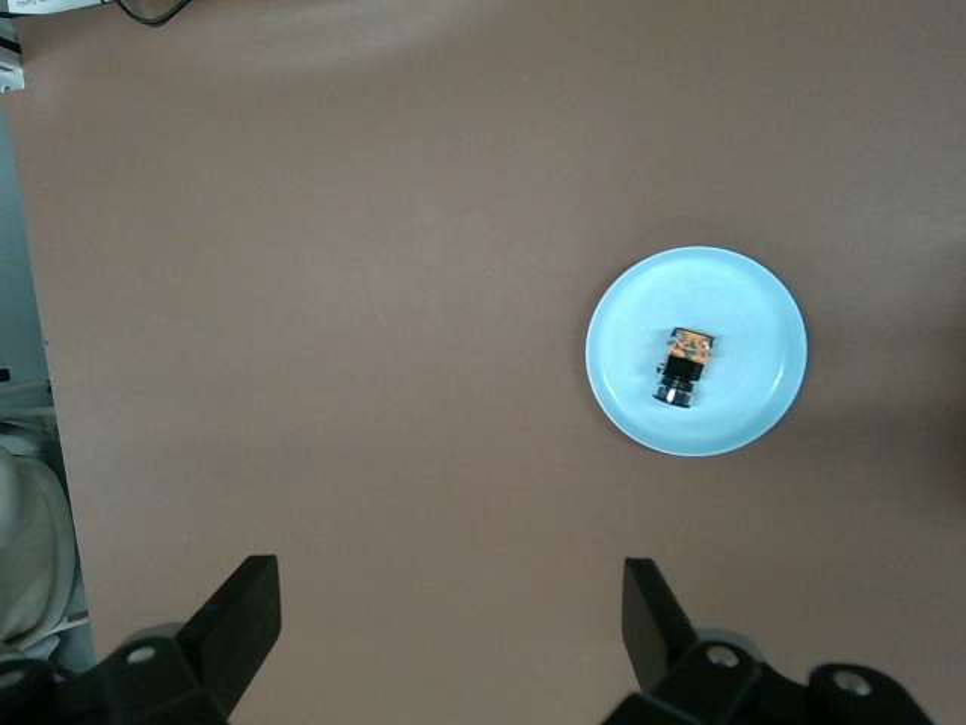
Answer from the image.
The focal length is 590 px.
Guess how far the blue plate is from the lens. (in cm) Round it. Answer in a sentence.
The camera is 52 cm from the blue plate.
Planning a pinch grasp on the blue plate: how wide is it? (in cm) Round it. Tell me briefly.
The blue plate: about 19 cm.
